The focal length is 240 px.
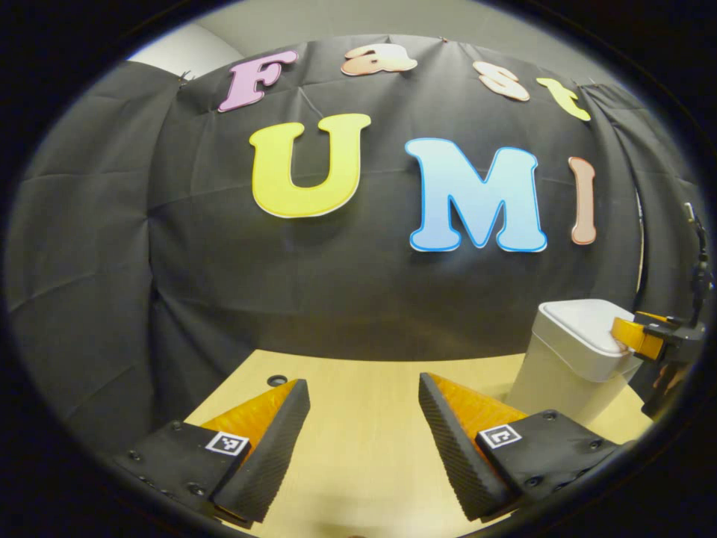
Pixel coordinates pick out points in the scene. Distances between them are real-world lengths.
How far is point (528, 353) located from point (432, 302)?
0.958ft

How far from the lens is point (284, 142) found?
0.546 m

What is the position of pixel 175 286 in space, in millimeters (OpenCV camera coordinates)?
(-652, 67, 670)

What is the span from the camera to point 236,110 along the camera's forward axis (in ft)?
1.777

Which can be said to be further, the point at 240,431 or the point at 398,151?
the point at 398,151

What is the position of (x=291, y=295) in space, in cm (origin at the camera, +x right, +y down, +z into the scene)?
(-18.0, 8.1, 62.1)

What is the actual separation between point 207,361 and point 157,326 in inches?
11.14

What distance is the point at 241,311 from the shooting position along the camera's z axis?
652mm

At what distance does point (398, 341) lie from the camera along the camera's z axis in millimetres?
617

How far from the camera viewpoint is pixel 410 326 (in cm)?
60.4

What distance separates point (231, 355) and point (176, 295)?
1.049ft

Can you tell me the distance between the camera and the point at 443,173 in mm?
514

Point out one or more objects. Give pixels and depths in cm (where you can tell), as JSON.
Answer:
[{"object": "wooden table", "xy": [358, 449], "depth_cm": 33.5}, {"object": "white desktop bin", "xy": [570, 365]}]

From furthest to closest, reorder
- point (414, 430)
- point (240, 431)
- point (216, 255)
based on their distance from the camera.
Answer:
point (216, 255), point (414, 430), point (240, 431)

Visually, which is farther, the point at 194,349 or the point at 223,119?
the point at 194,349

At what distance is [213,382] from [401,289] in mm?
850

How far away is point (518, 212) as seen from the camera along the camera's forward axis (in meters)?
0.504

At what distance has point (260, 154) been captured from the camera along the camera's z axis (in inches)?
21.96
